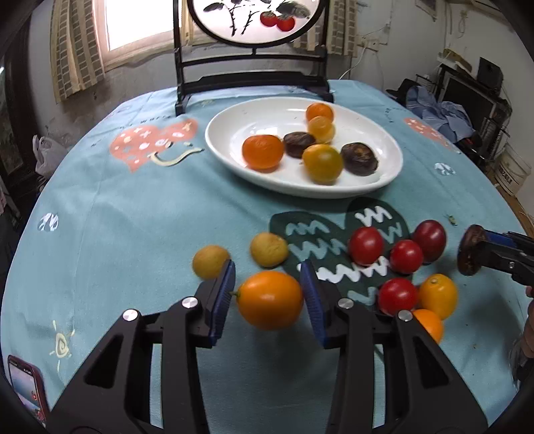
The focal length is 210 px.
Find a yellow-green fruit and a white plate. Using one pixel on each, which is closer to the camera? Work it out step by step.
Yellow-green fruit: pixel (269, 250), depth ≈ 14.1 cm
White plate: pixel (279, 116), depth ≈ 31.9 cm
Comparison: 14.1 < 31.9
Closer to the camera: yellow-green fruit
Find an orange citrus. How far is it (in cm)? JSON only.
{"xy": [269, 297], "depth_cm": 9.4}
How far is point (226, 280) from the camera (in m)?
0.099
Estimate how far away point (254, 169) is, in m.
0.215
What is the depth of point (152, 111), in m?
0.379
